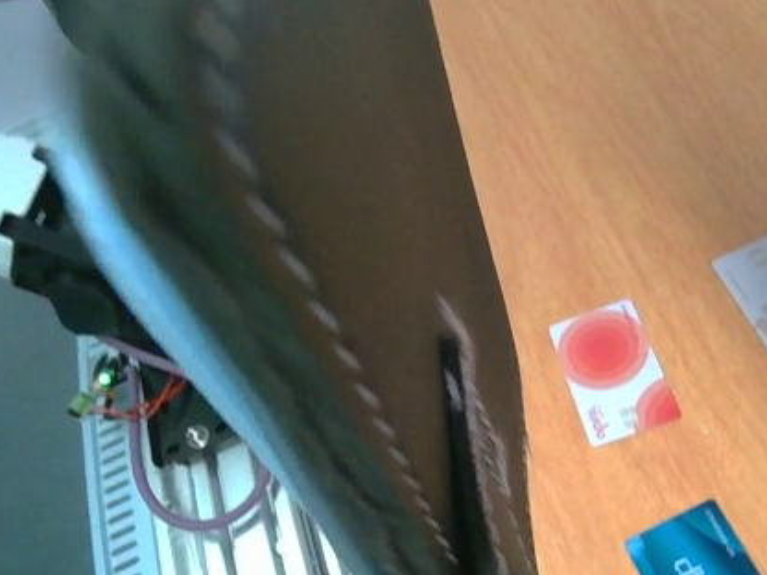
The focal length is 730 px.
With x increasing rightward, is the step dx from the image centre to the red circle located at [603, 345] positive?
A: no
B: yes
B

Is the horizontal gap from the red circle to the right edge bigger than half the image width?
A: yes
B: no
B

